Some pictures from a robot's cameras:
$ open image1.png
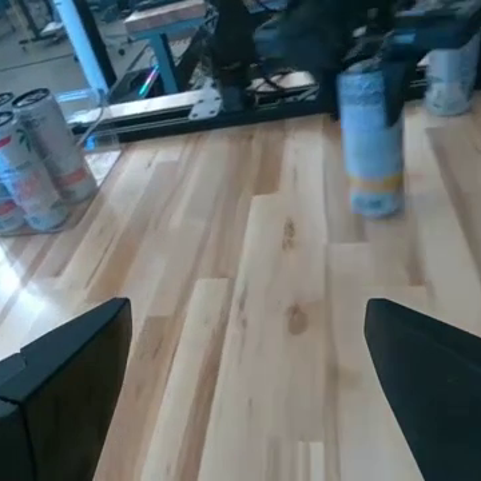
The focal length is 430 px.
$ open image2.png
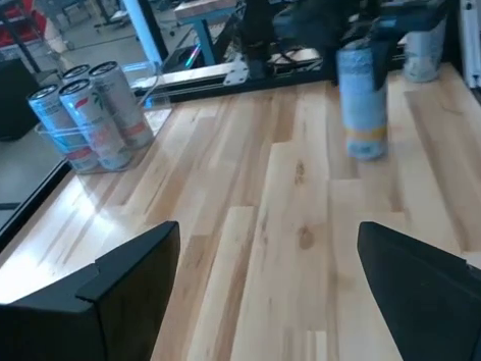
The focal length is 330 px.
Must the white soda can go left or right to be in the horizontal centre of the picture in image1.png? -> Left
